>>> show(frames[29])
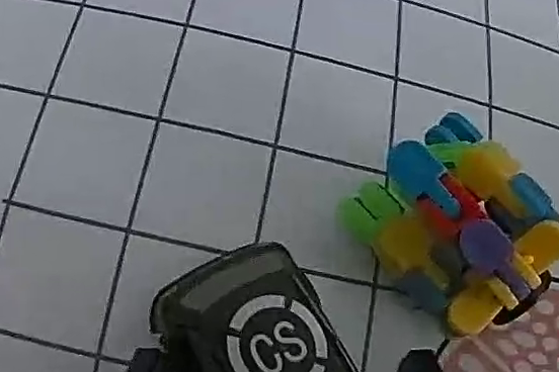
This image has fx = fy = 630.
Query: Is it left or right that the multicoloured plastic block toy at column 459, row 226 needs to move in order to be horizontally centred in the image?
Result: left
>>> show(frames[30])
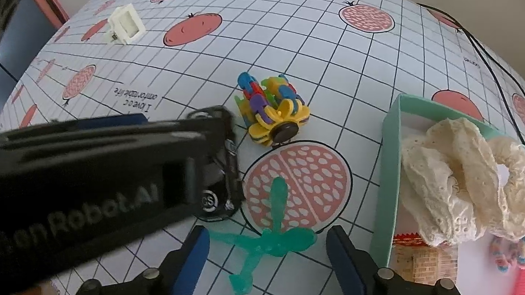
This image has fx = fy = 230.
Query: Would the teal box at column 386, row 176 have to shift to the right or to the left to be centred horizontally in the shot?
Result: left
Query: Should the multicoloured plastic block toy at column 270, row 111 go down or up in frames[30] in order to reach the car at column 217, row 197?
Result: down
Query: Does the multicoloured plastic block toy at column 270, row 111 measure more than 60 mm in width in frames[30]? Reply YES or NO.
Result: NO
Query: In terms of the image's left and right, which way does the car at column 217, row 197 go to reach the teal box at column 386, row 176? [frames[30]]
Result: right
